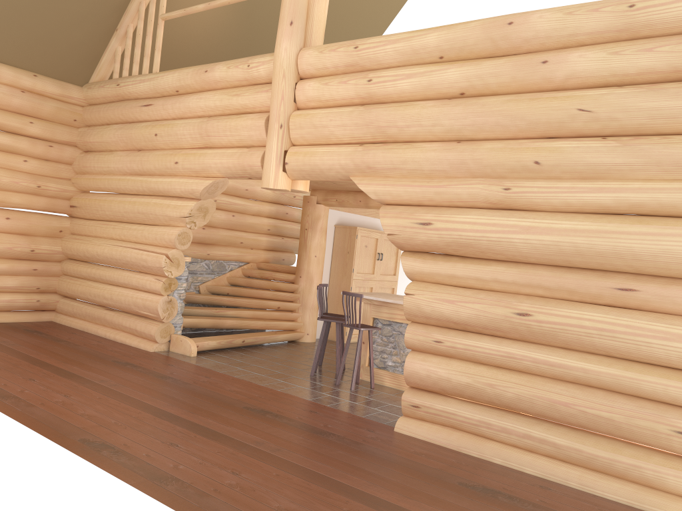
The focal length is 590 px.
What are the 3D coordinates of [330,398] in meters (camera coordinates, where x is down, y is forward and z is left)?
(1.81, 7.45, 0.13)

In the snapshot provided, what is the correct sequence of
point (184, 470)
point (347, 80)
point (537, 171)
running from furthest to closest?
point (347, 80)
point (537, 171)
point (184, 470)

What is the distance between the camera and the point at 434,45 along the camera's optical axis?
21.4ft

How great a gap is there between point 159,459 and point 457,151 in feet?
13.5

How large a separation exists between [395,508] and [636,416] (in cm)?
225

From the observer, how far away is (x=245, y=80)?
842 centimetres

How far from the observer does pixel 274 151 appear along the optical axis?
25.4ft

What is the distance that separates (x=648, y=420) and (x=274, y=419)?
358 cm

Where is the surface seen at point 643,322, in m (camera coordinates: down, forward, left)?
(0.57, 5.07, -2.59)

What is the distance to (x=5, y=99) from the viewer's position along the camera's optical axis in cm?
990

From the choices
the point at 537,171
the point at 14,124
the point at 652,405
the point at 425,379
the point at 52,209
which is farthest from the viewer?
the point at 52,209

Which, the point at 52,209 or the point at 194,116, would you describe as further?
the point at 52,209

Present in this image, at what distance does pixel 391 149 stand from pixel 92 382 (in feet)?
14.6

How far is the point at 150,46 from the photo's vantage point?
399 inches

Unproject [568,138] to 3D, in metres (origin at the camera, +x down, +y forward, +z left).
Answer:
(-1.12, 5.65, -2.18)

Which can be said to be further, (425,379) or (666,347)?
(425,379)

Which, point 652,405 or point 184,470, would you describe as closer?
point 184,470

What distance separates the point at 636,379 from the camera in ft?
16.6

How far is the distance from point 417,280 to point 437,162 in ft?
4.33

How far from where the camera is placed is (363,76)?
7138mm

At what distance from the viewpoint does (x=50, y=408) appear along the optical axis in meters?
5.86

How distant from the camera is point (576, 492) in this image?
5.14 m

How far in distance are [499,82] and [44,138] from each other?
8.23 metres
